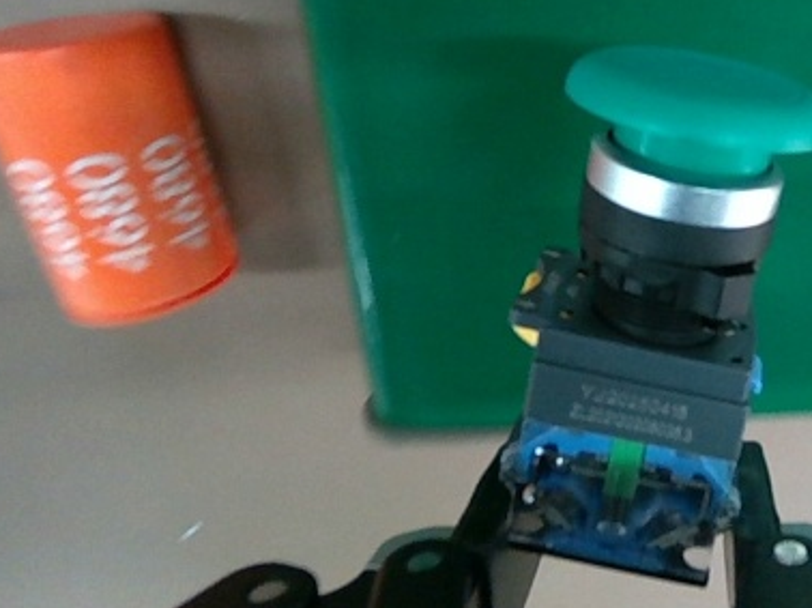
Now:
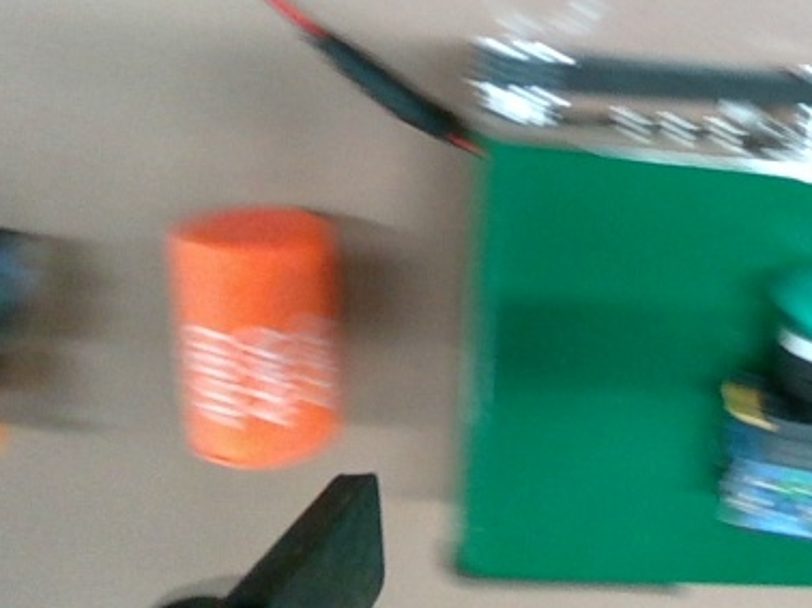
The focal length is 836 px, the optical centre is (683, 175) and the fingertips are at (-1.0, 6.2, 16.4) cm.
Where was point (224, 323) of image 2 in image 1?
[50, 156]
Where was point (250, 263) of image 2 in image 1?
[67, 79]
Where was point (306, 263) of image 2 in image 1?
[139, 72]
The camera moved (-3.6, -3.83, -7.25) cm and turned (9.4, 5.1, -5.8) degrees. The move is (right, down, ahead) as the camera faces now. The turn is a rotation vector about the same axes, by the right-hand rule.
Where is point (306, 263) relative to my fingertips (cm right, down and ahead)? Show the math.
Match in image 1: (139, 72)
Lens distortion: small
Corrected for the turn = (139, 72) rotated by (-9.4, -5.1, 5.8) degrees = (41, 146)
Shift in x = 41 - 306 = -265 px
Pixels from centre = 41 - 683 = -642 px
Depth = (focal length * move right - pixels from centre * move ahead) / shift = (836 * (-3.6) - (-642) * (-7.25)) / (-265) = (-3009.6 - 4654.5) / (-265) = -7664.1 / (-265) = 28.9 cm
Right of the camera ≈ -13.2 cm
Down from the camera ≈ 3.1 cm
From the fingertips = (right, down, depth) - fingertips = (-13.2, 3.1, 28.9) - (-1.0, 6.2, 16.4) = (-12.2, -3.1, 12.5) cm
Between the fingers? no
